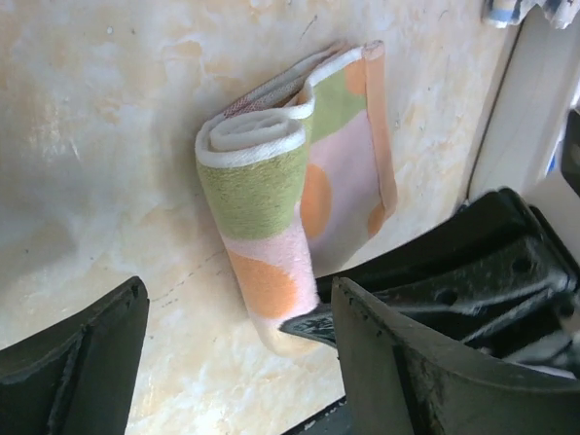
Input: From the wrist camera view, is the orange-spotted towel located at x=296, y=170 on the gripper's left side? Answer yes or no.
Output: no
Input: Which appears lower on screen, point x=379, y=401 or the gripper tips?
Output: point x=379, y=401
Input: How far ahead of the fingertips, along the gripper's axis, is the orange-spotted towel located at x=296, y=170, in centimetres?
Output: about 4.5 centimetres
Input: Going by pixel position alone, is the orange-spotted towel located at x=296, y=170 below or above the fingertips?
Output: above
